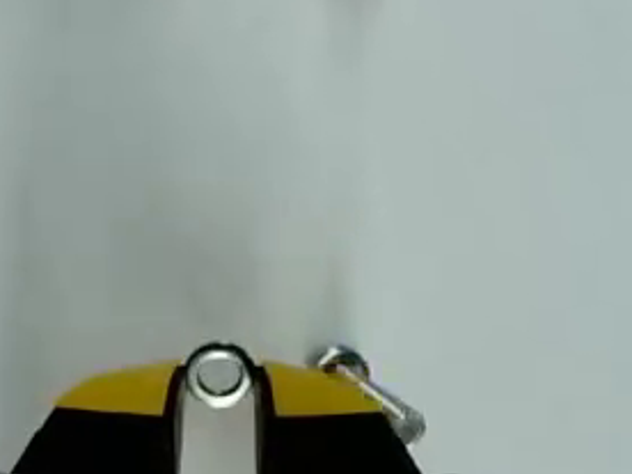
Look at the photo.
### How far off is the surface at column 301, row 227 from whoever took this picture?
Approx. 15.9 centimeters

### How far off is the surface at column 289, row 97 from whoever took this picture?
Approx. 15.9 centimeters

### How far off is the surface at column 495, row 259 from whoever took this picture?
Approx. 17.9 centimeters

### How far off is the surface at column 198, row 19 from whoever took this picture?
Approx. 15.1 centimeters

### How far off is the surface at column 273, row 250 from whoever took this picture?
Approx. 15.6 centimeters

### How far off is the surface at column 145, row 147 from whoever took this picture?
Approx. 14.6 centimeters

